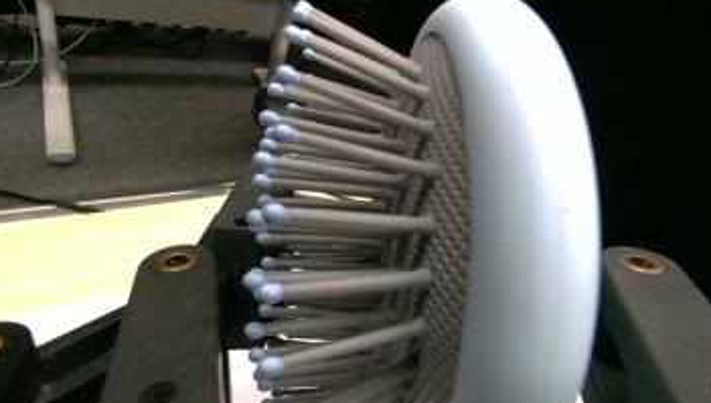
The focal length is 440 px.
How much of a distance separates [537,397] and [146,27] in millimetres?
2153

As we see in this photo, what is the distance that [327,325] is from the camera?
8.2cm

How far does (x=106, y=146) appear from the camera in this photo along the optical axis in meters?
1.283

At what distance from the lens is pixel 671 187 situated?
2.272 ft

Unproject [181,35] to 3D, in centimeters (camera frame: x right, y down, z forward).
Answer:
(-75.9, -72.5, 189.4)

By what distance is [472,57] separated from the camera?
2.65 inches

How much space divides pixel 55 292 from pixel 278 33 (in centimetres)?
148.6

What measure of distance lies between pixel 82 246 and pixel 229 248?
31.0 cm

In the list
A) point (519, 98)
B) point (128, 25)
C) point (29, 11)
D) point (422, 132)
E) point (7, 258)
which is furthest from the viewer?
point (128, 25)

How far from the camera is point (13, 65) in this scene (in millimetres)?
1410

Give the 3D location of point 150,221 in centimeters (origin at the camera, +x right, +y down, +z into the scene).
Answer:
(-17.6, 1.7, 37.8)

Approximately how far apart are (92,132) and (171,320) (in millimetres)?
1478

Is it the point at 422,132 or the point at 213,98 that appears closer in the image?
the point at 422,132

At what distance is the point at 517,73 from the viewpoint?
0.061 metres

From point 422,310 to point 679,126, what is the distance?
2.619ft

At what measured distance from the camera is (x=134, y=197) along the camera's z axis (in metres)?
1.180

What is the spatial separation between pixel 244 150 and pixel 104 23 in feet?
2.793

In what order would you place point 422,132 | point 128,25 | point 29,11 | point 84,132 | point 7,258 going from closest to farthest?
point 422,132 → point 7,258 → point 84,132 → point 29,11 → point 128,25

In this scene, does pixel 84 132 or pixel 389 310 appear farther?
pixel 84 132

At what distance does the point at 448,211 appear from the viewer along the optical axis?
0.072 metres

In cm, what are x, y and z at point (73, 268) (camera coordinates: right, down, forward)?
(-20.6, 4.9, 32.1)

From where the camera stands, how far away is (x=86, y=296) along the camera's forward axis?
298 mm

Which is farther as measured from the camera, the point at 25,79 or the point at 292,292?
the point at 25,79
